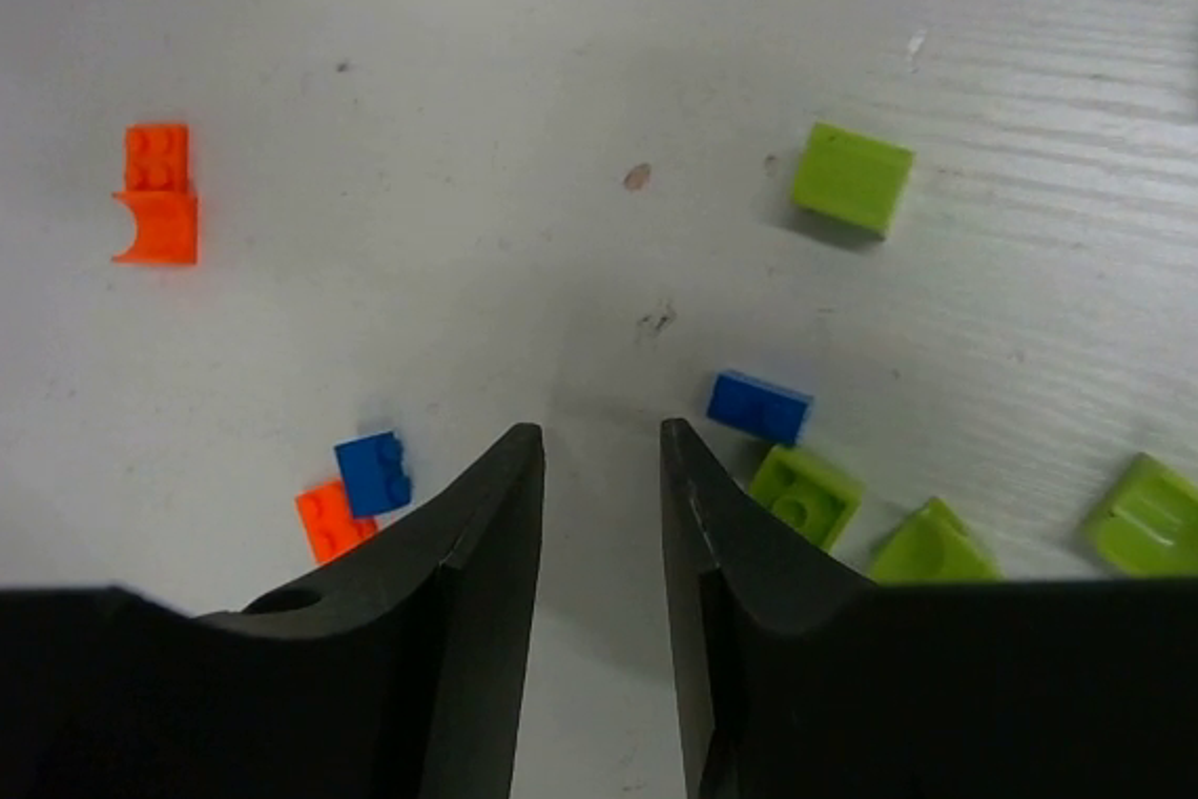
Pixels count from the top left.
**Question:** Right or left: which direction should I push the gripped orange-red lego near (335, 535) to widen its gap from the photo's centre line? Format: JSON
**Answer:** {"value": "left"}

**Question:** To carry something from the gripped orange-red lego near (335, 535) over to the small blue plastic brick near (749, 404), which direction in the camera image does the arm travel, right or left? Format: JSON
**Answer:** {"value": "right"}

